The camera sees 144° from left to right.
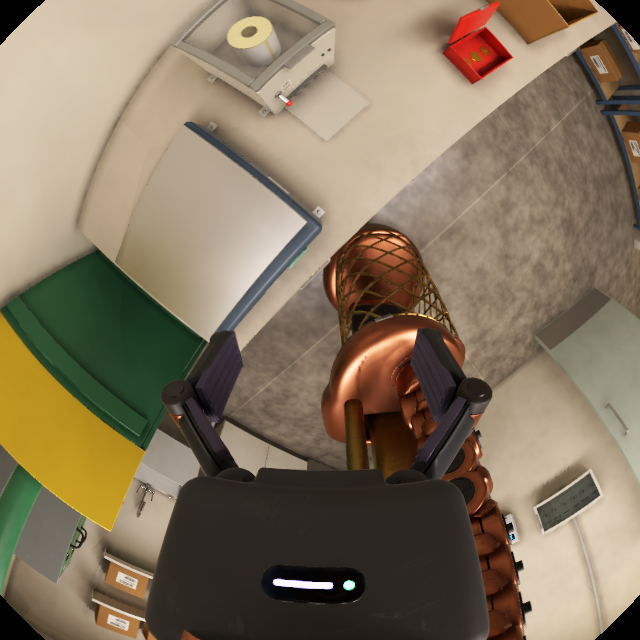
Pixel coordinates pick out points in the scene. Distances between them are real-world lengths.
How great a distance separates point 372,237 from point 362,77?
0.866 meters

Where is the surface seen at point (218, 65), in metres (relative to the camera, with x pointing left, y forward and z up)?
(0.143, 0.207, 0.358)

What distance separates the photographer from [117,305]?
604mm

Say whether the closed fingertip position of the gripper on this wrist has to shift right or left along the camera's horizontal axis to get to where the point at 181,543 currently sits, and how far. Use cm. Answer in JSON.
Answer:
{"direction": "left", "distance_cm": 3.2}

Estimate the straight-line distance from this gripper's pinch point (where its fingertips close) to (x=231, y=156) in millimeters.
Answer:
395

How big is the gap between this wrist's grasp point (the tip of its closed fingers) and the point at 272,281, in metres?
0.361

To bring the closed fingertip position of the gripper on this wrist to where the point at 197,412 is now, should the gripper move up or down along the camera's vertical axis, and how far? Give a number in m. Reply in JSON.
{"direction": "down", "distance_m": 0.019}

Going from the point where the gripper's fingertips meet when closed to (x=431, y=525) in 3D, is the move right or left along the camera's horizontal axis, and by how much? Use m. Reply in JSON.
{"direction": "right", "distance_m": 0.020}

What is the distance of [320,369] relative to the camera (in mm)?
1851

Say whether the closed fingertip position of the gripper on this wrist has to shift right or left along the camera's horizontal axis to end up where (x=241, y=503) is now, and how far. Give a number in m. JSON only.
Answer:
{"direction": "left", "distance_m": 0.020}

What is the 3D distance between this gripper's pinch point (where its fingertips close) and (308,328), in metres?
1.539

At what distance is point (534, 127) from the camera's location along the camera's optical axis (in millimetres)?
860

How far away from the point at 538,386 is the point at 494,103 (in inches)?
86.98

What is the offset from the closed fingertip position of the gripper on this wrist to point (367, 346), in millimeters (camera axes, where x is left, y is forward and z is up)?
(-106, 440, -46)

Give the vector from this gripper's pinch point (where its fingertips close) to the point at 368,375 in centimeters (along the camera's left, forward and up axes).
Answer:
(-11.7, 47.8, -12.3)

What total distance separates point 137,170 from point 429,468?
0.686 metres

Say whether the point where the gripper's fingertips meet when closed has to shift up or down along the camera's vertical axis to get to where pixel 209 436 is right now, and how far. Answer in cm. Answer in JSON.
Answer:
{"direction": "down", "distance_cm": 2.4}

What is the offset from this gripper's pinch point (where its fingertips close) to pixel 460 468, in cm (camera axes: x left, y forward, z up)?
(-21.2, 16.5, -21.2)

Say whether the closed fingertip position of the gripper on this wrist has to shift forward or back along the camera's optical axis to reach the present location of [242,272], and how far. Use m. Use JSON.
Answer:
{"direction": "forward", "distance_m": 0.317}

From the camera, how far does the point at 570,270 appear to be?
1324 mm
